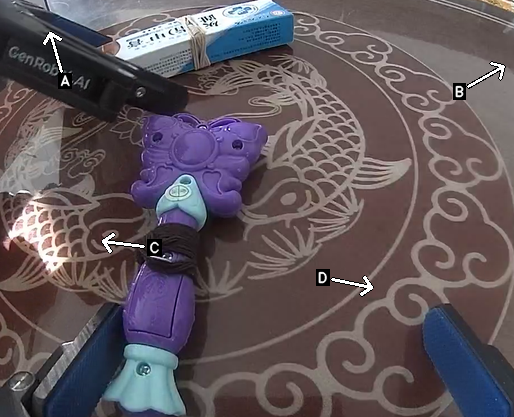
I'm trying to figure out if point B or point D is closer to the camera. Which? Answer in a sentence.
Of point B and point D, the camera is closer to point D.

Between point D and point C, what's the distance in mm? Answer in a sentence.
The estimated distance from point C to point D is 108 mm.

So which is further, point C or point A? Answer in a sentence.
Looking at point C and point A, the one further back is point C.

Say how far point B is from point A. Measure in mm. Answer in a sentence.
The actual distance between point B and point A is close to 305 mm.

